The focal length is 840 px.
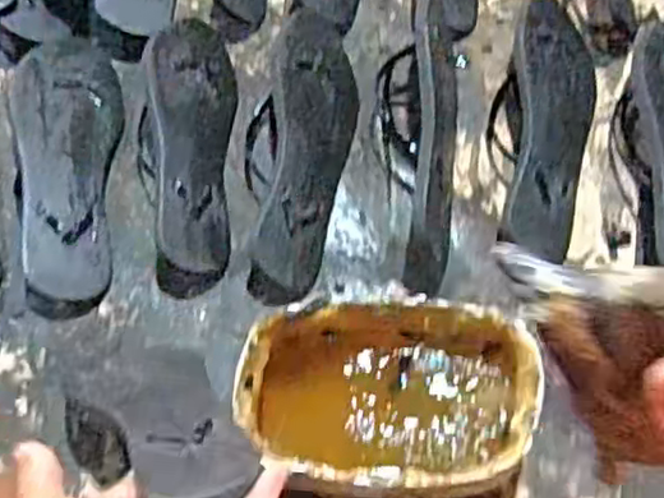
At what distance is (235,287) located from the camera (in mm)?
679

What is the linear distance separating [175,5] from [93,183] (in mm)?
193

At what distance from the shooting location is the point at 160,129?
65.6cm

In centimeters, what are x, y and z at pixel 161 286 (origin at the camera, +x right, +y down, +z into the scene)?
(-13.5, 2.9, 67.1)

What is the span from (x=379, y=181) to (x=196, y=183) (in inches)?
5.87

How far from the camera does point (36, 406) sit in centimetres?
63.5

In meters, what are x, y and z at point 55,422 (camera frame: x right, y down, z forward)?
(-0.207, 0.129, 0.636)

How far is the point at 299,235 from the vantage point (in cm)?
65.2

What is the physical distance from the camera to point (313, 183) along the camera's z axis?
662 mm

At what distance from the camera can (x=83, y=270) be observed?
636 mm

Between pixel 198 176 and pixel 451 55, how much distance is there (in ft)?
0.825

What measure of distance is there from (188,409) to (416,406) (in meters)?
0.166

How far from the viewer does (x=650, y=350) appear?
0.747ft

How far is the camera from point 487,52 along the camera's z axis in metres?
0.737

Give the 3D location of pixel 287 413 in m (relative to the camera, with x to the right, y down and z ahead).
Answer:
(-0.031, 0.116, 0.599)

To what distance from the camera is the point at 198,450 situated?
18.88 inches

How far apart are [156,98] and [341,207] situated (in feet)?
0.561
